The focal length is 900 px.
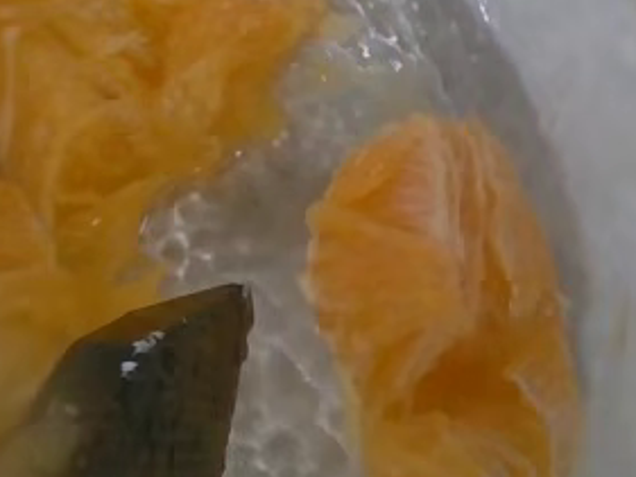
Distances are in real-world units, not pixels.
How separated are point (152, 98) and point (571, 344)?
8.2 centimetres

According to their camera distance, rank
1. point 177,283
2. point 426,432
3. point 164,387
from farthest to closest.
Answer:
1. point 177,283
2. point 426,432
3. point 164,387

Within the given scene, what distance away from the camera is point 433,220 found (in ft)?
0.41

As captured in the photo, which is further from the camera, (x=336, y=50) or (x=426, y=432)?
(x=336, y=50)

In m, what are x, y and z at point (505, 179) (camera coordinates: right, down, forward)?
(0.030, -0.010, 0.141)

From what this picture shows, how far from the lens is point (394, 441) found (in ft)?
0.40

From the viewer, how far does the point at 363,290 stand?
12.4 centimetres

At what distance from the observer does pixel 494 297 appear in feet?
0.42

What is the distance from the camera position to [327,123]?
0.522 ft

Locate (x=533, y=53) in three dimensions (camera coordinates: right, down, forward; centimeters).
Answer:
(4.2, -3.7, 17.1)

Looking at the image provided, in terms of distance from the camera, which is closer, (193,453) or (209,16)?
(193,453)

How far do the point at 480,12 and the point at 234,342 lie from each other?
0.320 ft

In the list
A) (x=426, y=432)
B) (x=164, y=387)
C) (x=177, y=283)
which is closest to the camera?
(x=164, y=387)

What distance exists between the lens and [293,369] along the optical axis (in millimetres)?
147

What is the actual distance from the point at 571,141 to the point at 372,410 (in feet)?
0.24

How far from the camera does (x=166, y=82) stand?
0.454ft

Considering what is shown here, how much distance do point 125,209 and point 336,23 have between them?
5.4 centimetres

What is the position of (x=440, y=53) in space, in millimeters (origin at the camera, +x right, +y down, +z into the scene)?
(23, -35, 167)

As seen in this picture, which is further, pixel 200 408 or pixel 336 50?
pixel 336 50

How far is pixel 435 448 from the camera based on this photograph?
0.390 feet

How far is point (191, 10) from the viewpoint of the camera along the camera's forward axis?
141mm

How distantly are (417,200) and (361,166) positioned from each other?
10 millimetres
